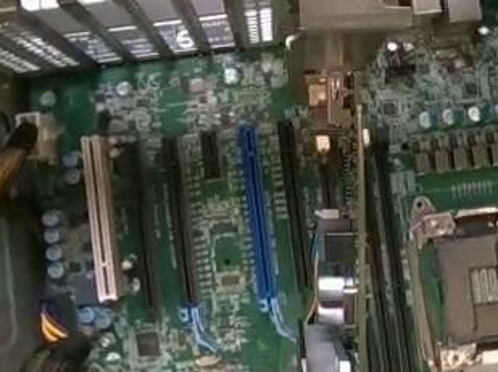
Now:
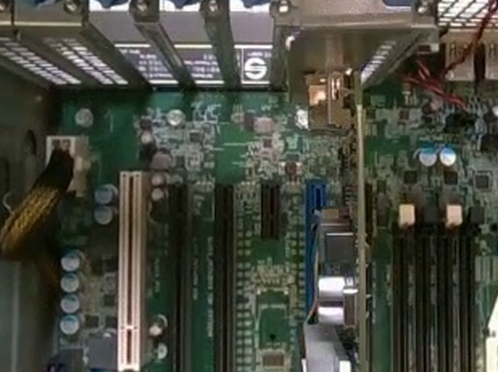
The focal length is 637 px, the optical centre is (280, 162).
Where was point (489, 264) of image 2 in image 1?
[403, 178]
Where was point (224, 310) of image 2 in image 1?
[182, 242]
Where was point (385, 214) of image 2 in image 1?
[310, 147]
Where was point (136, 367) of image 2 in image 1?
[114, 297]
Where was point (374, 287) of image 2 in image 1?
[308, 209]
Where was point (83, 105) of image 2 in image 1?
[45, 88]
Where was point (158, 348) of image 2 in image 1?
[133, 282]
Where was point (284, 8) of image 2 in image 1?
out of view
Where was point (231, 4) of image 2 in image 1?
out of view
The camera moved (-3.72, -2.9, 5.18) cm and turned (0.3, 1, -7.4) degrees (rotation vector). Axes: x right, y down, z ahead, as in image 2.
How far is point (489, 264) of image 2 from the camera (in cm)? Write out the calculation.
In image 1: (403, 178)
Lens distortion: small
Without the rotation = (403, 178) rotated by (-0.3, -1, 7.4) degrees = (388, 196)
Shift in x = 388 − 489 = -101 px
Pixels from centre = 388 − 280 = 108 px
Depth = (focal length × move right − pixels from centre × move ahead) / shift = (637 × (-3.72) − 108 × 5.18) / (-101) = (-2369.64 − 559.44) / (-101) = -2929.08 / (-101) = 29.0 cm
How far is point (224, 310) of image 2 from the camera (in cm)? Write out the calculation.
In image 1: (182, 242)
Lens distortion: small
Without the rotation = (182, 242) rotated by (-0.3, -1, 7.4) degrees = (161, 232)
Shift in y = 232 − 310 = -78 px
Pixels from centre = 232 − 162 = 70 px
Depth = (focal length × move down − pixels from centre × move ahead) / shift = (637 × (-2.9) − 70 × 5.18) / (-78) = (-1847.3 − 362.6) / (-78) = -2209.9 / (-78) = 28.3 cm
